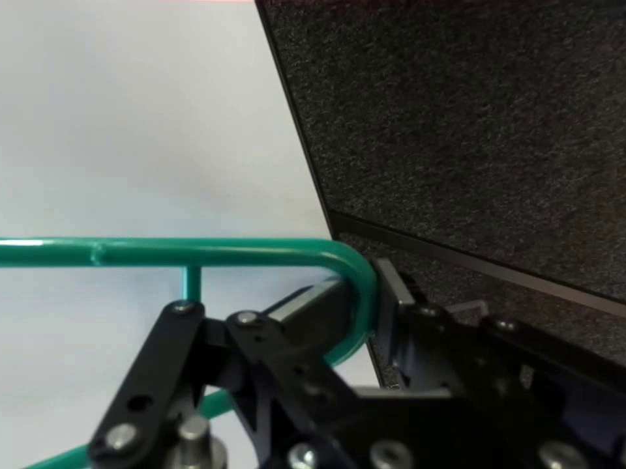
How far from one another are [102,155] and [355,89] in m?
0.774

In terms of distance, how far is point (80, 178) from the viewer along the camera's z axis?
0.129m

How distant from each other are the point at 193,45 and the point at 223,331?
0.080 meters

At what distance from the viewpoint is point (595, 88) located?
873 millimetres

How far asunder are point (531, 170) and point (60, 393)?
3.069 ft

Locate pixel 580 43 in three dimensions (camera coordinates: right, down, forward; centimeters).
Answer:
(46.9, -33.9, 84.6)

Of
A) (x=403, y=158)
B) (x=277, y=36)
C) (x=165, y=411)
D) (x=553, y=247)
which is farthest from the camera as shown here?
(x=553, y=247)

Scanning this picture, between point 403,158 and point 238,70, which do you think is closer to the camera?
point 238,70

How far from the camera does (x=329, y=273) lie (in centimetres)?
15.3

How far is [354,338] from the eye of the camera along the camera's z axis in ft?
0.501

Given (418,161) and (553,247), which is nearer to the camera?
(418,161)

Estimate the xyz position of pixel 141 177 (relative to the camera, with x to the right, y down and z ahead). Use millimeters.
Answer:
(-52, -17, 131)

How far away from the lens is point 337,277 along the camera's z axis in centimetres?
15.0

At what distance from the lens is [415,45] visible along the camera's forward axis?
2.720 ft

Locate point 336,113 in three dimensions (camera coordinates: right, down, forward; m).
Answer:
(0.042, -0.232, 0.858)

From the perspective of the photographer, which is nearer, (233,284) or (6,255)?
(6,255)

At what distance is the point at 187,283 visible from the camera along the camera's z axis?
5.41 inches

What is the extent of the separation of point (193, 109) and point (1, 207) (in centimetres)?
6.7

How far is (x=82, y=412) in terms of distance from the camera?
0.523 ft

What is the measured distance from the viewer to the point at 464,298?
1.002 meters

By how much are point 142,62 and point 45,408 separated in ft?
0.427

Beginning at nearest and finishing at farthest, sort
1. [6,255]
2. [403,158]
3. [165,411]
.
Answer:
[165,411]
[6,255]
[403,158]

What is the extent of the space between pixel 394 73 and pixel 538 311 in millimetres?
599
